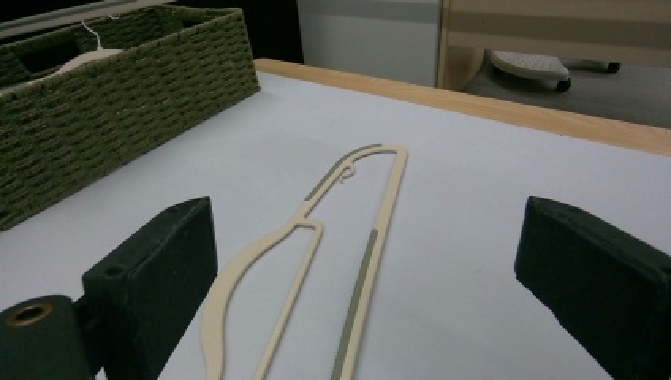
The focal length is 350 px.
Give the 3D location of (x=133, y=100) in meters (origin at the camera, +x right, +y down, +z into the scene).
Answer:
(-0.243, -0.108, 0.414)

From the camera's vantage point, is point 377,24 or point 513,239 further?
point 377,24

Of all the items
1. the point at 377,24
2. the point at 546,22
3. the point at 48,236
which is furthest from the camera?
the point at 377,24

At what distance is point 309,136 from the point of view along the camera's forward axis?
16.92 inches

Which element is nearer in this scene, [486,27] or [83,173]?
[83,173]

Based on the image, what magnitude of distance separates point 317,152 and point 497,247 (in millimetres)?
217

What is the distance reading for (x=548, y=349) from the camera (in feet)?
0.681

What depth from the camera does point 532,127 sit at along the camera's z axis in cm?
42.3

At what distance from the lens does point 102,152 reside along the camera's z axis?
404mm

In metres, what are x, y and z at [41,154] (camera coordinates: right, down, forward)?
(-0.310, -0.037, 0.361)

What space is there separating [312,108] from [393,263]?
290 mm

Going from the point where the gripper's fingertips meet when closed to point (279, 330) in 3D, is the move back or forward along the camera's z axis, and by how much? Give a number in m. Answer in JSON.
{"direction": "forward", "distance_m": 0.125}

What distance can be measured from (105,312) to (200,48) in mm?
470

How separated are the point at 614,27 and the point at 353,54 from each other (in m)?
0.982

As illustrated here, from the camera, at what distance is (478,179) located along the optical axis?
332 mm

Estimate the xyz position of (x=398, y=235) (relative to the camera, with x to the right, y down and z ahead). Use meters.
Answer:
(0.053, 0.038, 0.291)

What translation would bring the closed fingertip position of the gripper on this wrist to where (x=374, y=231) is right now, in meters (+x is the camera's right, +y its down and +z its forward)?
(0.025, 0.029, 0.180)

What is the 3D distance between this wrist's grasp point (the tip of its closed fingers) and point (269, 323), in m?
0.166

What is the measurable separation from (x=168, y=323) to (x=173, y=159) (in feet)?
1.309

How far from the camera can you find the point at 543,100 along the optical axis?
1.587 m

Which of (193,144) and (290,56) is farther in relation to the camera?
(290,56)

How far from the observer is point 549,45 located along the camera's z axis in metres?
1.211

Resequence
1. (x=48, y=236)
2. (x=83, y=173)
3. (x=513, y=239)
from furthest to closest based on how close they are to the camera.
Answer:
(x=83, y=173) → (x=48, y=236) → (x=513, y=239)

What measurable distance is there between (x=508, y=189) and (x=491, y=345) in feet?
0.513

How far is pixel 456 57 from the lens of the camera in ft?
5.091

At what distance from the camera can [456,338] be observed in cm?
22.0

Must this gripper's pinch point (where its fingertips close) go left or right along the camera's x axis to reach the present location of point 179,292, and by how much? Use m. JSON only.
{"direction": "left", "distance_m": 0.043}
